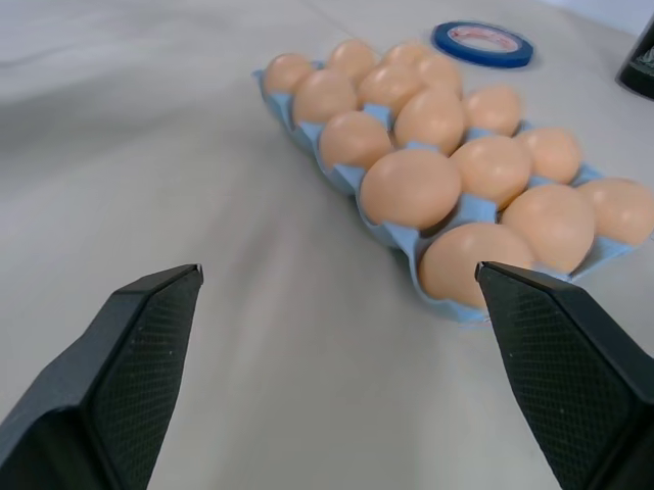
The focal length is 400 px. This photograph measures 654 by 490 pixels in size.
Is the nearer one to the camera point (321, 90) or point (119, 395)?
point (119, 395)

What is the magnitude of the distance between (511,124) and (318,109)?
126 millimetres

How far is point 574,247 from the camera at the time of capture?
0.184 m

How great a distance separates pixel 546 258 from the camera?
185mm

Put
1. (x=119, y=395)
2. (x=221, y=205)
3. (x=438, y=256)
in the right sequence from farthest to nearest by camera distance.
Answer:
(x=221, y=205) → (x=438, y=256) → (x=119, y=395)

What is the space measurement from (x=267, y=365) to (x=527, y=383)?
110 millimetres

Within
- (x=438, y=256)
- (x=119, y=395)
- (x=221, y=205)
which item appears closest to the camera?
(x=119, y=395)

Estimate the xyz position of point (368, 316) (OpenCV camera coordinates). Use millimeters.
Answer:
(23, 35, 194)

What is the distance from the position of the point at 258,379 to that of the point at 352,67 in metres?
0.236

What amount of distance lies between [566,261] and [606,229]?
4.6cm

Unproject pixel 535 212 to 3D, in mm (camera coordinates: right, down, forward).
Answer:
(102, -14, 188)

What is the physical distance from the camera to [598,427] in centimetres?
6.1

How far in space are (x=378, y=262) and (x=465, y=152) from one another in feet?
0.248

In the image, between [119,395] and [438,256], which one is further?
[438,256]

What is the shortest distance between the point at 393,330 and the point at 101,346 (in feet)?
0.483

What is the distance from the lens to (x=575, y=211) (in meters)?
0.186

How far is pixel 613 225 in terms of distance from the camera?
0.681 feet

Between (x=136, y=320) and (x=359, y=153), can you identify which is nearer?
(x=136, y=320)

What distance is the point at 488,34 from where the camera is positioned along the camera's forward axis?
495 mm

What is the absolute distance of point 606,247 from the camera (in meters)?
0.195

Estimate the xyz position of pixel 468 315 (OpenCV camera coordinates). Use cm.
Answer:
(6.0, 2.9, 16.1)

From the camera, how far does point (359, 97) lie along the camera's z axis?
0.270 meters

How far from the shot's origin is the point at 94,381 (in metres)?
0.057
